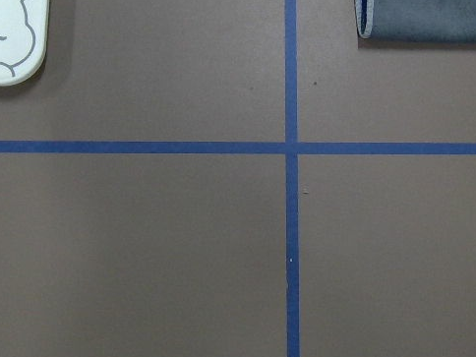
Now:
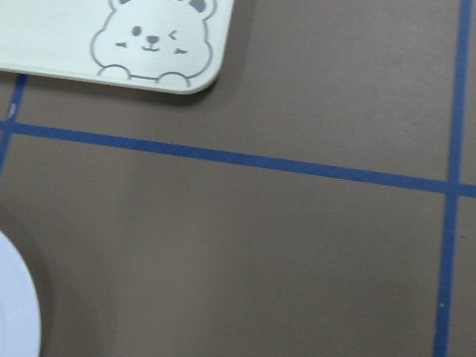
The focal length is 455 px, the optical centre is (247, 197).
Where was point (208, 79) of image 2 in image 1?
[34, 65]
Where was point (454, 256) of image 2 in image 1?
[299, 213]
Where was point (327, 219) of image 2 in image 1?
[177, 196]
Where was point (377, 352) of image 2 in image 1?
[237, 316]
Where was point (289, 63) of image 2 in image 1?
[119, 39]
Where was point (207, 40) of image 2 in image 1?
[27, 23]
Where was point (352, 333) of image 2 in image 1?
[212, 302]
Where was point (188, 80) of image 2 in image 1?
[12, 69]
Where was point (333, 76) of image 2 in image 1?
[166, 48]
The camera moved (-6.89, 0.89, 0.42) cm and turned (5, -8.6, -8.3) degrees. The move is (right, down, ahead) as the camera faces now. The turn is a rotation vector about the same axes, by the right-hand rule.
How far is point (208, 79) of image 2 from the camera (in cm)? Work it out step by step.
In image 1: (34, 65)
Lens distortion: small
Without the rotation = (34, 65) rotated by (-5, 8.6, 8.3) degrees = (132, 90)
Disparity in x = 132 - 208 = -76 px
Pixels from centre = 132 - 247 = -115 px
Depth = (focal length * move right - pixels from centre * move ahead) / disparity = (455 * (-6.89) - (-115) * 0.42) / (-76) = (-3134.95 - (-48.3)) / (-76) = -3086.65 / (-76) = 40.6 cm
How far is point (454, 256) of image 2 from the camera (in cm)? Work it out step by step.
In image 1: (299, 213)
Lens distortion: small
Without the rotation = (299, 213) rotated by (-5, 8.6, 8.3) degrees = (364, 267)
Disparity in x = 364 - 454 = -90 px
Pixels from centre = 364 - 247 = 117 px
Depth = (focal length * move right - pixels from centre * move ahead) / disparity = (455 * (-6.89) - 117 * 0.42) / (-90) = (-3134.95 - 49.14) / (-90) = -3184.09 / (-90) = 35.4 cm
